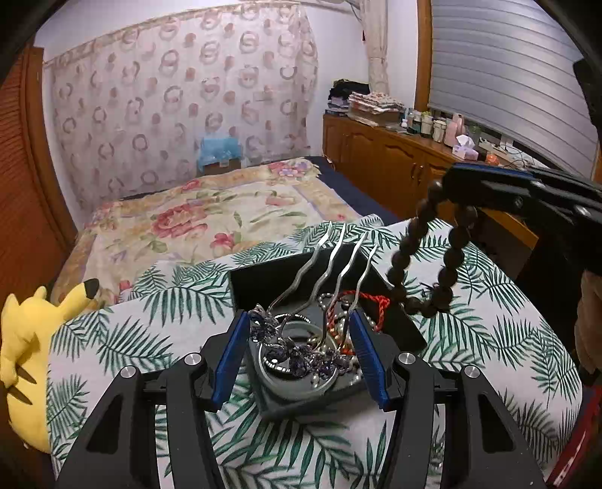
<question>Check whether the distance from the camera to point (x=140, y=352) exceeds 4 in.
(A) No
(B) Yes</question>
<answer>B</answer>
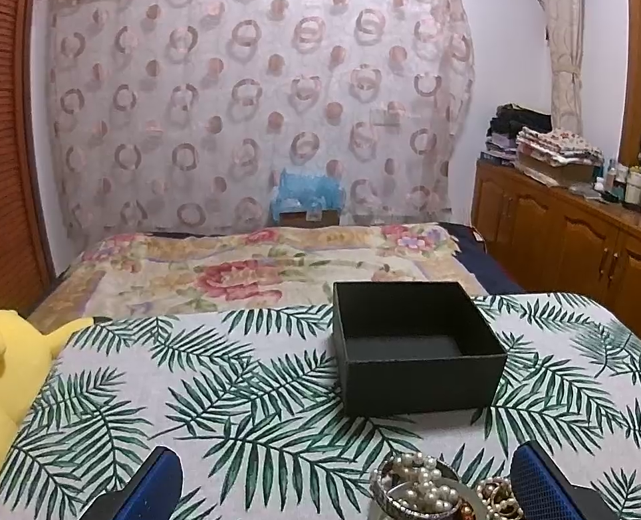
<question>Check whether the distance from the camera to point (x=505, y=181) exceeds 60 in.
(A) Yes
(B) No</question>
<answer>A</answer>
